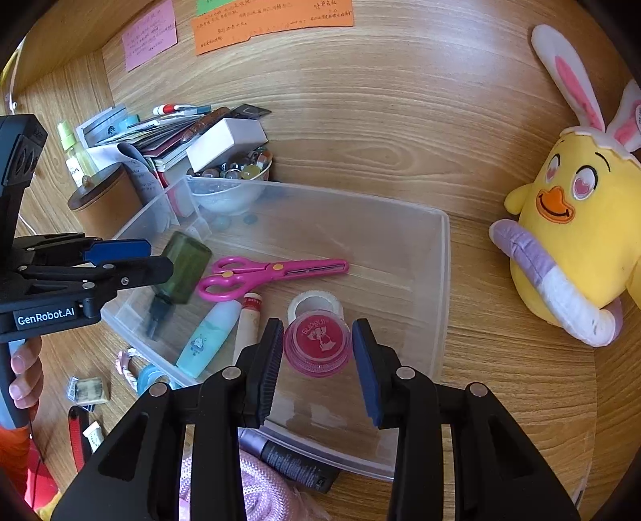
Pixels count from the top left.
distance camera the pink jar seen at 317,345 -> roughly 108 millimetres
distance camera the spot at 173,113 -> roughly 257 millimetres
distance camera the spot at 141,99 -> roughly 276 millimetres
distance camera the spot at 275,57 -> roughly 202 millimetres
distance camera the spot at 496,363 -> roughly 145 millimetres
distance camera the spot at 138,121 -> roughly 305 millimetres
